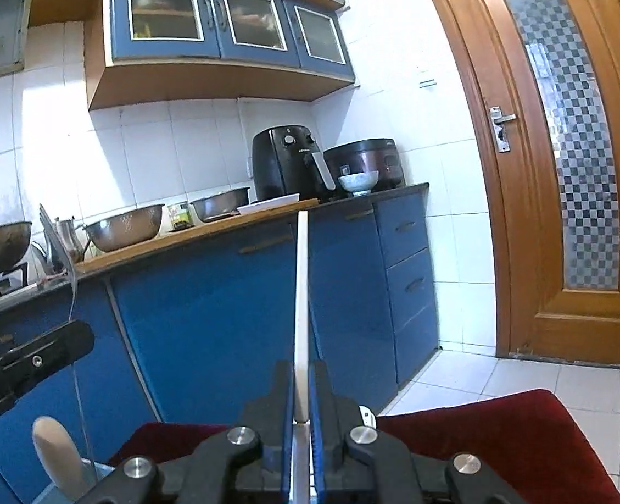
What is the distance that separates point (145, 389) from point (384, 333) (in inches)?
32.45

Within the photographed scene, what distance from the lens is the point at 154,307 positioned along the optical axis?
1.945 feet

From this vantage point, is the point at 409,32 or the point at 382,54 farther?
the point at 382,54

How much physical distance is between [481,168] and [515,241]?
0.31 m

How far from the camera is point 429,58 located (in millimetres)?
1192

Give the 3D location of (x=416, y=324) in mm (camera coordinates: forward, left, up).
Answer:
(1325, -443, -293)

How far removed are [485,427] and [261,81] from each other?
1317mm

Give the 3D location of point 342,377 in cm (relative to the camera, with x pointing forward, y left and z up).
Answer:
(98.5, -10.2, -38.5)

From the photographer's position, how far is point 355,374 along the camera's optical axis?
40.55 inches

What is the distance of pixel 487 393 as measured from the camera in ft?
3.58

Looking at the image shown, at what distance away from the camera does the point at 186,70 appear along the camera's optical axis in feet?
3.01

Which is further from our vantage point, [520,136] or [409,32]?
[409,32]

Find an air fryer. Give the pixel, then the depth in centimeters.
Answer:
(285,161), 110.4 centimeters

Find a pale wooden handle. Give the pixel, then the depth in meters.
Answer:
(57,459), 0.127 meters

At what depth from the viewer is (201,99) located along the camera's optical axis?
122.1 centimetres

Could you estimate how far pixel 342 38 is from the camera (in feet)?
4.59

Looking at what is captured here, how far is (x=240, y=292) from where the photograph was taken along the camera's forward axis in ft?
2.42

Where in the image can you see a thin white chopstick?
(302, 298)

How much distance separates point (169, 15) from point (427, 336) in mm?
1596

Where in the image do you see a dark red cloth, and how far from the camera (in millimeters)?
(517, 442), 248 millimeters

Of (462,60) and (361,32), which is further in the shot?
(361,32)
